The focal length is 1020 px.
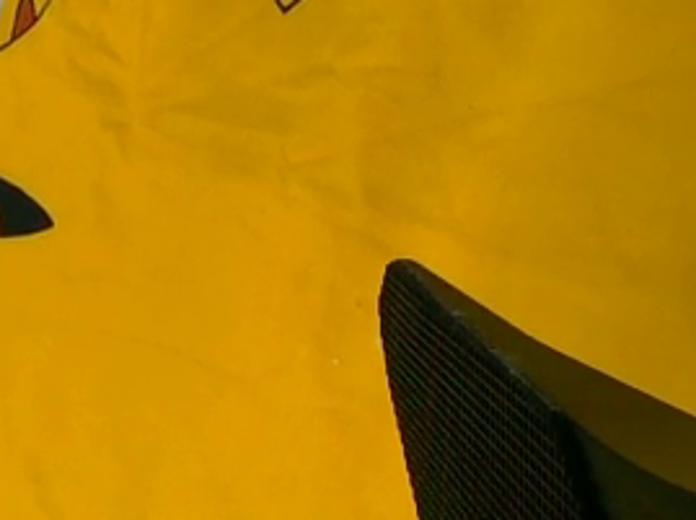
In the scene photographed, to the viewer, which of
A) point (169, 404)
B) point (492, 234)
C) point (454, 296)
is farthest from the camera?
point (169, 404)

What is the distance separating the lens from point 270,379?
0.32 metres

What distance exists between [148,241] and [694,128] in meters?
0.18

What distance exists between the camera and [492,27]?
0.944ft

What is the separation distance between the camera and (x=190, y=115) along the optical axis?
347 millimetres

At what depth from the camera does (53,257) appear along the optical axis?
38.0 cm

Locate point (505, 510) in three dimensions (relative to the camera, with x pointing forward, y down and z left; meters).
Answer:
(0.103, 0.024, -0.014)

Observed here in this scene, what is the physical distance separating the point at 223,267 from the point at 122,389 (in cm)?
6.1

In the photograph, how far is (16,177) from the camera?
0.40m

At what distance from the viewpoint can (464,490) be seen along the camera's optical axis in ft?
0.38

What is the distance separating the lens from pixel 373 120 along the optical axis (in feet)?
1.01

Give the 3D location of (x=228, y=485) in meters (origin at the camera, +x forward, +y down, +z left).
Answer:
(0.327, 0.071, 0.038)

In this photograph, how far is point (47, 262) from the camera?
14.97 inches

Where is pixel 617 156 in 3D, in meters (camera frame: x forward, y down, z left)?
(0.267, -0.026, -0.066)

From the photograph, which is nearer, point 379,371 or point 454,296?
point 454,296

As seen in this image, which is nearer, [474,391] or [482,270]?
[474,391]

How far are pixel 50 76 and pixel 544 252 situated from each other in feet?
0.70

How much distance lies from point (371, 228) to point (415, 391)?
0.558 ft

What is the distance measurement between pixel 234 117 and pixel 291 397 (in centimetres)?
9.3

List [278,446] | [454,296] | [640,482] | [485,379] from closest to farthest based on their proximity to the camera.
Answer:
[640,482]
[485,379]
[454,296]
[278,446]

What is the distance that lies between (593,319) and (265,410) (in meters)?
0.11

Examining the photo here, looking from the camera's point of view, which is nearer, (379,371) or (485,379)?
(485,379)

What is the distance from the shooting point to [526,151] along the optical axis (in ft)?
0.92
